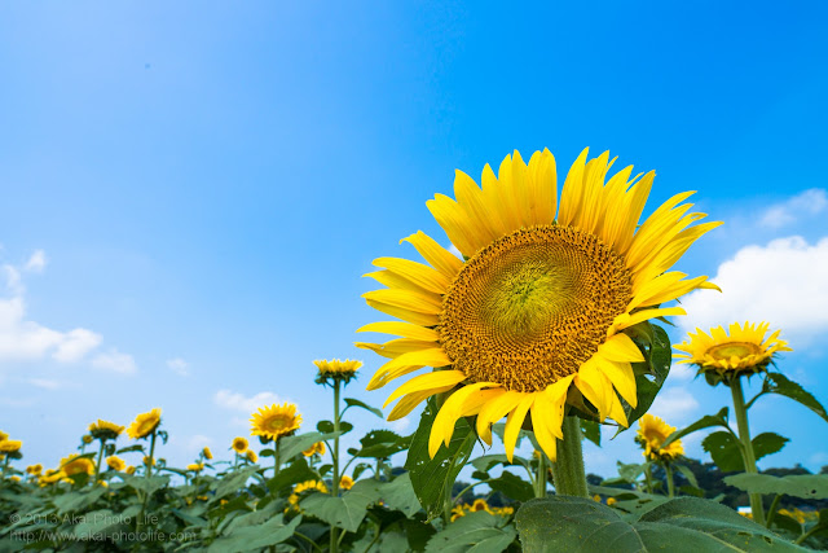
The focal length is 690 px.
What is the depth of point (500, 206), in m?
0.54
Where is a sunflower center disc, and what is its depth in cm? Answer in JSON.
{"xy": [533, 306], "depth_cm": 49.6}
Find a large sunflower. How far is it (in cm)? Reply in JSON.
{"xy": [531, 295], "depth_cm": 50.3}
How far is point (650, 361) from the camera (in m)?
0.41
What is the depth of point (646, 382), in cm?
42.5
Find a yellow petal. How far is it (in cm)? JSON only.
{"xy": [403, 330], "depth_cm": 51.9}
